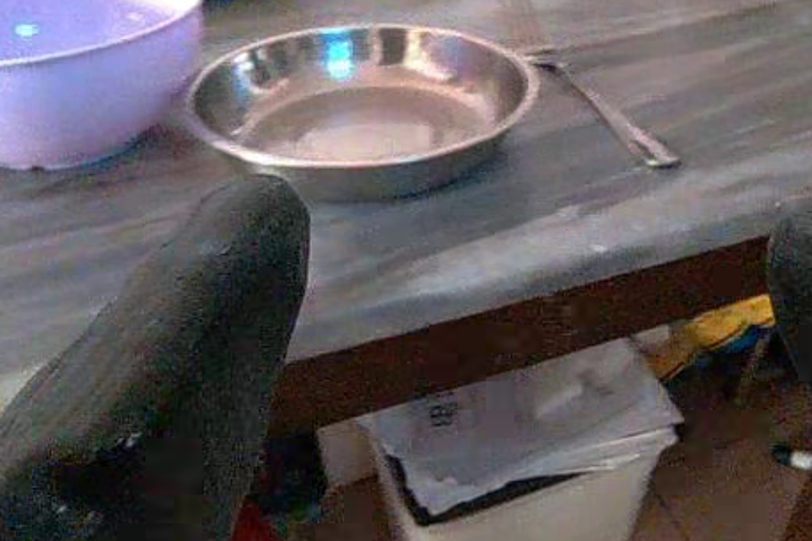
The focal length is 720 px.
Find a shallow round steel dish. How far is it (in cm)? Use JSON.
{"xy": [362, 112], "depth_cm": 35.4}
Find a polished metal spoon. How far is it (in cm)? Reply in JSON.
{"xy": [633, 137], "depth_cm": 34.8}
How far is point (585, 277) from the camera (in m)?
0.28
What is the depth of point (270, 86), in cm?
35.1
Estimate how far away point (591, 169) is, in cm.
32.4
